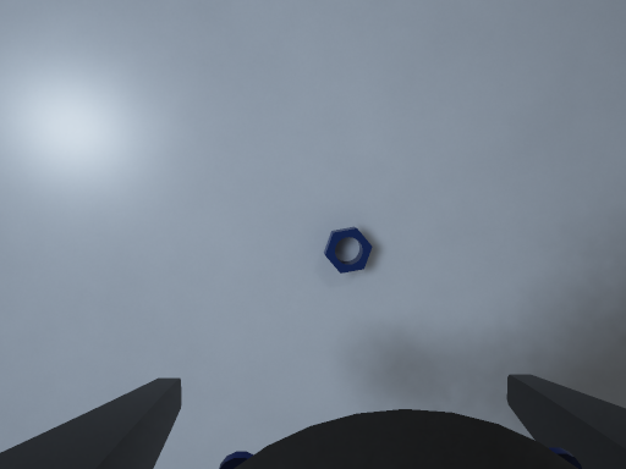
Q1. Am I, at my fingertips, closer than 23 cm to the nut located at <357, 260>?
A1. yes

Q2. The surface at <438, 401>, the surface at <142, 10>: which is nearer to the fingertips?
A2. the surface at <438, 401>

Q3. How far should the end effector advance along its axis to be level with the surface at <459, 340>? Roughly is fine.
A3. 11 cm

